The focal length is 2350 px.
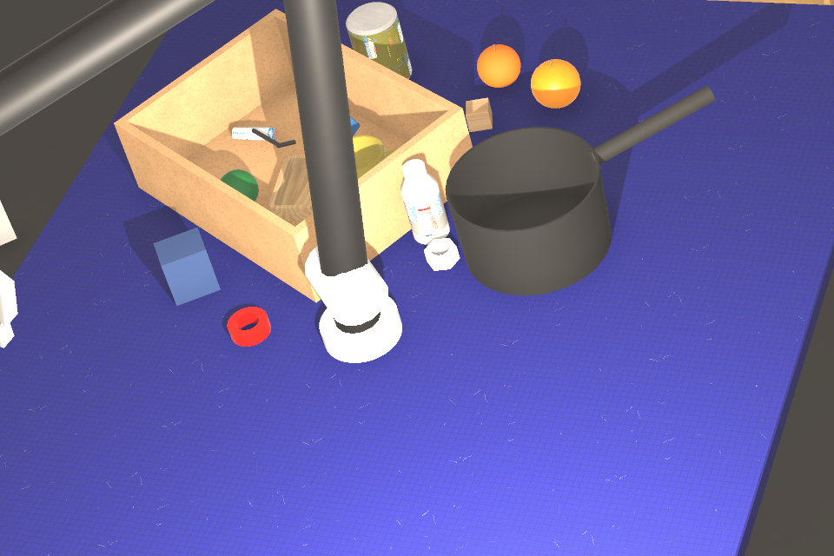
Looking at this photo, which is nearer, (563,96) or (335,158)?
(335,158)

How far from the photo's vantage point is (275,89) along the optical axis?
3.420 meters

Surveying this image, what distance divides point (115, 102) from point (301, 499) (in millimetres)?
2160

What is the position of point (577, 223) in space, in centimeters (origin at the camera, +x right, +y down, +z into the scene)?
(20.1, -6.8, 294.8)

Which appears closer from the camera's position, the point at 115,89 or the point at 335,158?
the point at 335,158

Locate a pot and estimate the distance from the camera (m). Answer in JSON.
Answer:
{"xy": [539, 194], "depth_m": 3.137}

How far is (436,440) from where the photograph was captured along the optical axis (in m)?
2.857

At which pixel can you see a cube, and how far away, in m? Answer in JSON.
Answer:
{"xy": [479, 115], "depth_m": 3.246}

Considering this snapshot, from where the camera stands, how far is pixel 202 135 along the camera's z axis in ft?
11.028

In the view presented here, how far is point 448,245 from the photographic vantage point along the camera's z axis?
3078mm

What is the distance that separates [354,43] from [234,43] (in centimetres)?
17.0

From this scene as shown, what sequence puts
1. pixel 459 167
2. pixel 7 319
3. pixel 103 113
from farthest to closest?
pixel 103 113 > pixel 459 167 > pixel 7 319

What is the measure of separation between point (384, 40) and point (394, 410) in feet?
2.110

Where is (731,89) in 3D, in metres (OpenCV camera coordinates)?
(0.429, -0.258, 3.217)

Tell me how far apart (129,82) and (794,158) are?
2.117 meters

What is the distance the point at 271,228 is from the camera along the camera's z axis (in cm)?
304.4

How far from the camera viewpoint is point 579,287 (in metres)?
2.997

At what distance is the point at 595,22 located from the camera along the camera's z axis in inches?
133.44

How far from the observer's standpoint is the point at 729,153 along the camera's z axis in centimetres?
312.2
